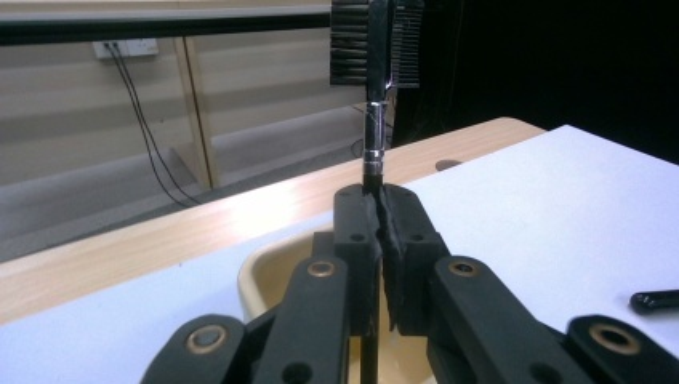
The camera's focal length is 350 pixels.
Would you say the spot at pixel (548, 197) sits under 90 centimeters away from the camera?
yes
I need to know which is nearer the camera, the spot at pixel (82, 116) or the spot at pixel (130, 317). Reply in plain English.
It's the spot at pixel (130, 317).
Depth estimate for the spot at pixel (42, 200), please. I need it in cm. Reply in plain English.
The depth is 114.2 centimeters.
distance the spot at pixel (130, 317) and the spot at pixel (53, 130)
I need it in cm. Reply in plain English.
They're about 110.9 centimeters apart.
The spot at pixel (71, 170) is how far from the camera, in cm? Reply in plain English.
It's about 111.8 centimeters away.
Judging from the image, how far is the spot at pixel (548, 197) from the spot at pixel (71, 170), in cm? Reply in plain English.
Estimated: 132.8 centimeters.
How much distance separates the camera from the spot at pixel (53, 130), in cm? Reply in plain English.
103.5 centimeters, roughly.
